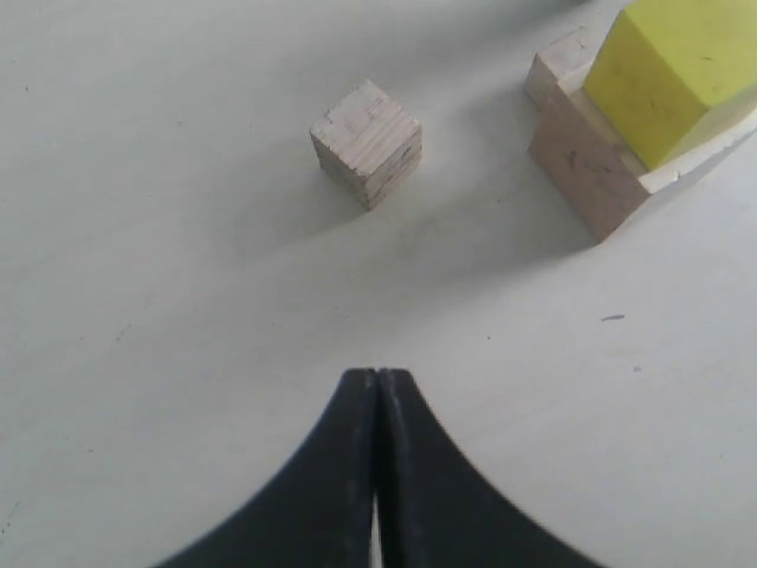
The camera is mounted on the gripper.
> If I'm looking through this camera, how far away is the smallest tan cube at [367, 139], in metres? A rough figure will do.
0.35 m
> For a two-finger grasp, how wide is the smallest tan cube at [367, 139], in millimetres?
64 mm
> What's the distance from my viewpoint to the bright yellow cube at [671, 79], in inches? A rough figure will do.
10 in
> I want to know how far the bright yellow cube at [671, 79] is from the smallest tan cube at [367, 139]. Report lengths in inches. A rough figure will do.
6 in
